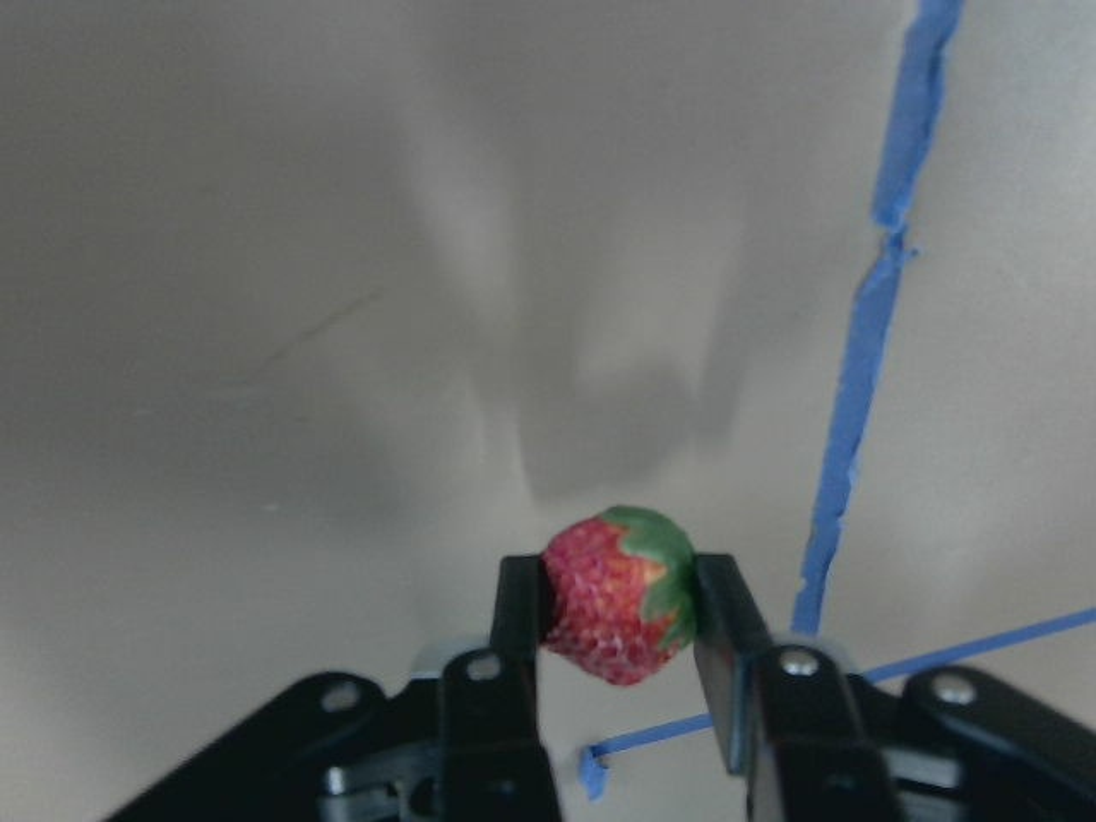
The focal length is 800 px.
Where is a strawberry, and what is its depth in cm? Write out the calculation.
Pixel: (619, 565)
Edges: (616, 507), (621, 684)
Size in the image = √((621 - 616)² + (684 - 507)²) = 177 px
True size ≈ 3.2 cm
Depth = focal length × true size / size in the image = 800 × 3.2 / 177 = 14.5 cm
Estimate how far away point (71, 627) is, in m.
0.17
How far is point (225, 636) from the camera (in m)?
0.18
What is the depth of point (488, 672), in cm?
11.0
